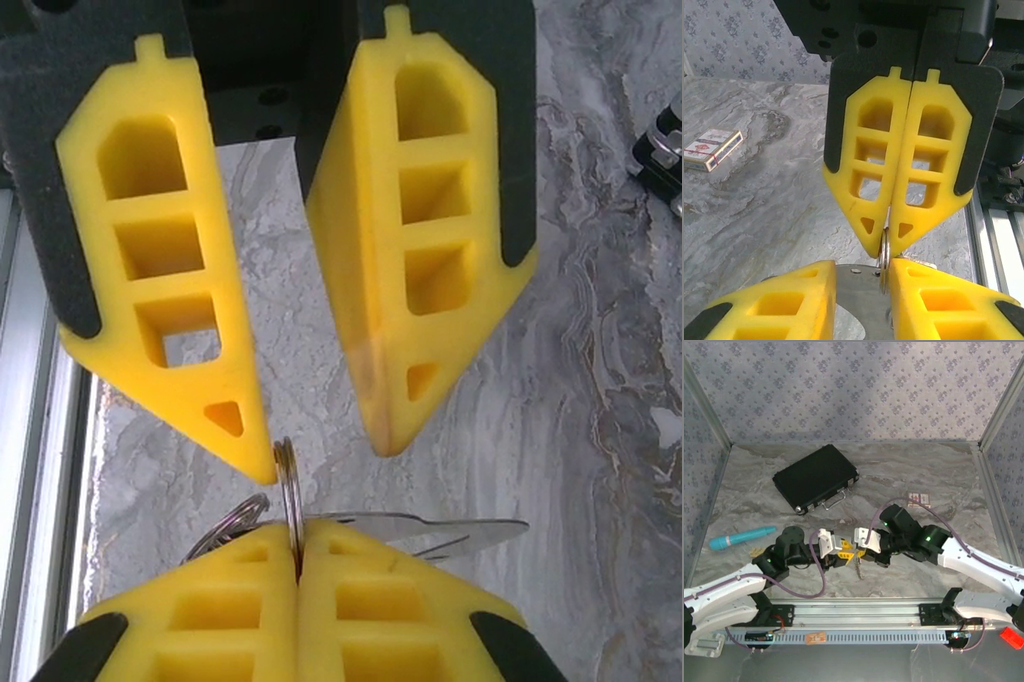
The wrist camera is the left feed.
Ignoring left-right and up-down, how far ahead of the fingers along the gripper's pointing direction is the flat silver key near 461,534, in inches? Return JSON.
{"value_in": 4.9}
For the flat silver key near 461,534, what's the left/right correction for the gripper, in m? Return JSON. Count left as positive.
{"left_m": -0.079}
